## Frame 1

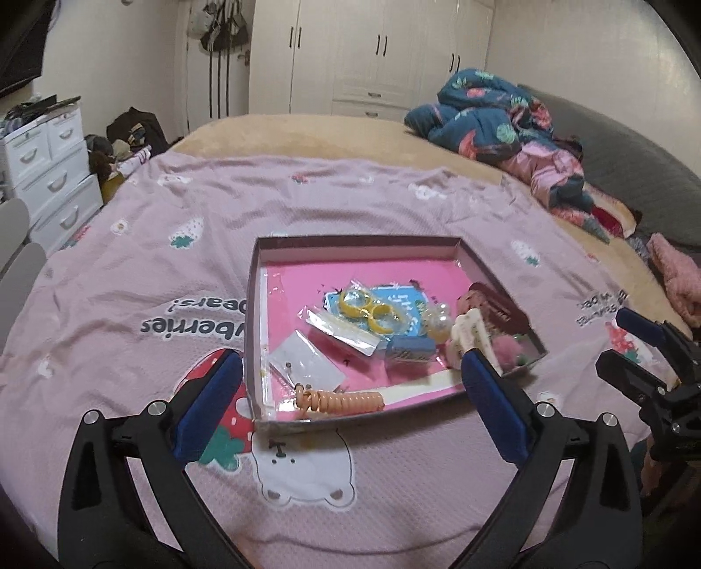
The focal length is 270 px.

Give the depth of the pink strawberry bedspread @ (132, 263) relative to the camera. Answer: That's 11.3in.
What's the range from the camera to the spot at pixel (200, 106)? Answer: The camera is 91.5in from the spot at pixel (200, 106).
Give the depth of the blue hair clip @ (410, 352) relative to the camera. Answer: Estimated at 9.2in.
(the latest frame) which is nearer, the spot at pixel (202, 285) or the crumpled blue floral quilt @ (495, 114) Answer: That's the spot at pixel (202, 285).
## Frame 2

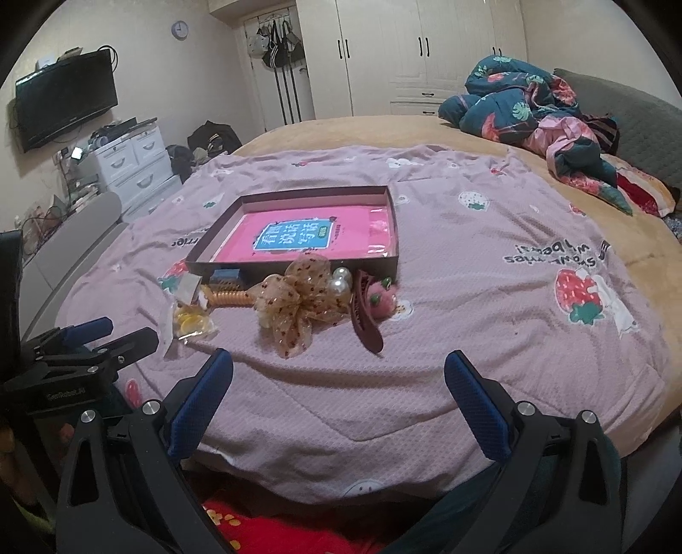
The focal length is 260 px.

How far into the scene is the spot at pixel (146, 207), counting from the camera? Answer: The depth is 48.5in.
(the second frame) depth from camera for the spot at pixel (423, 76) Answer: 76.2in or so.
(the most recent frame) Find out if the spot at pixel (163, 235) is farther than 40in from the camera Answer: No.
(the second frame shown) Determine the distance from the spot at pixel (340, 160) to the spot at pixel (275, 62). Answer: 119.4in or so.
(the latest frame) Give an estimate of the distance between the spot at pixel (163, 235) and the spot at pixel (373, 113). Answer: Roughly 101.0in.
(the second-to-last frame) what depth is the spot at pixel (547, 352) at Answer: It's roughly 9.3in from the lens.
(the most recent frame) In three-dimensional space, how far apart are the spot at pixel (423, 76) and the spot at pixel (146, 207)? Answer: 105.0in
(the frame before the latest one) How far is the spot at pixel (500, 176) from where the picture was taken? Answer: Roughly 37.1in from the viewpoint.
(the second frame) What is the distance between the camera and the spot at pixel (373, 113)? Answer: It's 91.4in away.
